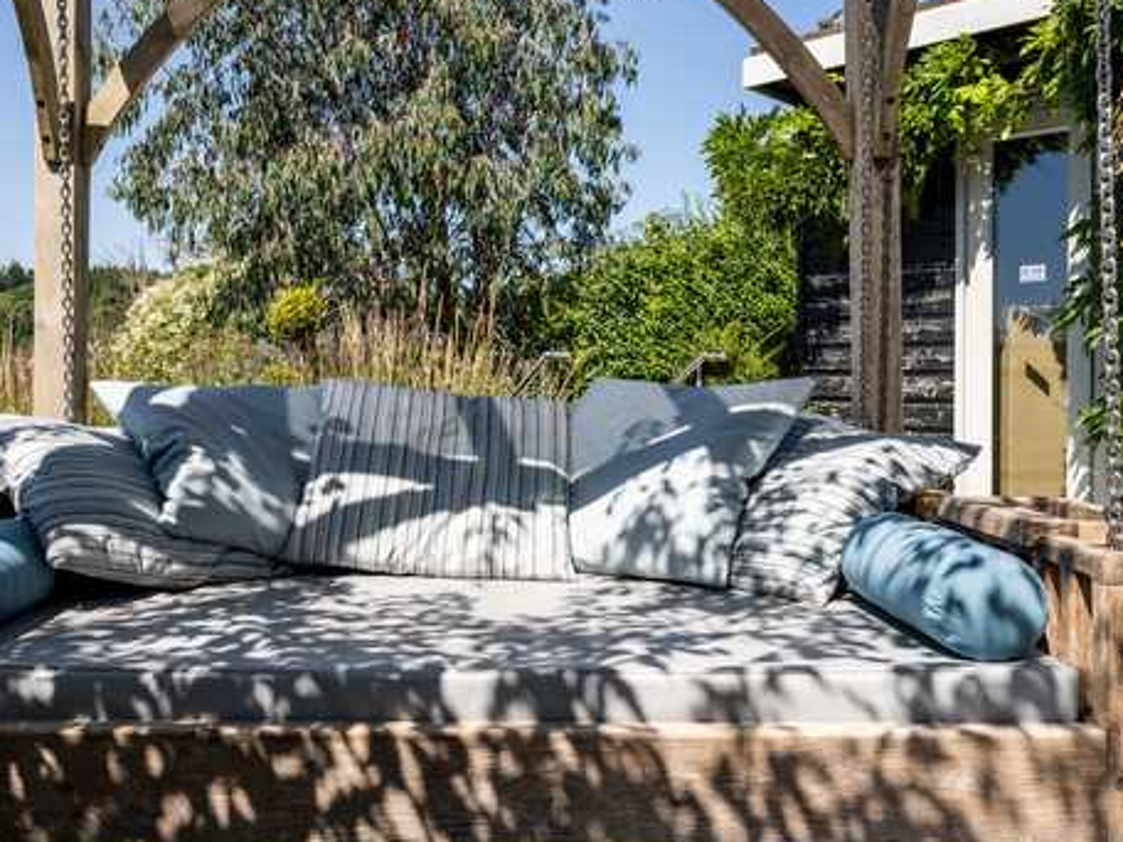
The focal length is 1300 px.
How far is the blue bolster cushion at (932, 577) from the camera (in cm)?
231.1
